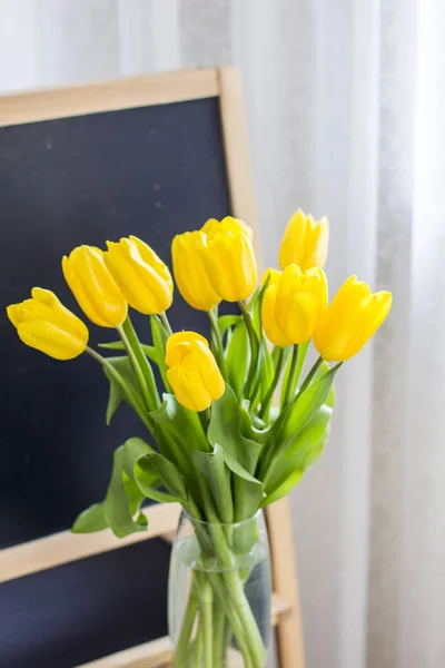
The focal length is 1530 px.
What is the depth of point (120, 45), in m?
1.773
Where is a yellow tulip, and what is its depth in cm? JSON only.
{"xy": [350, 321], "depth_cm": 125.9}
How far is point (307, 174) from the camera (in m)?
1.788
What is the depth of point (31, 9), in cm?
170.7
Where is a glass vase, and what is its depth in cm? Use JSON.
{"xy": [219, 593], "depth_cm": 134.7}
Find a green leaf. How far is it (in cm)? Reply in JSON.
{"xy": [233, 436], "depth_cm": 131.7}
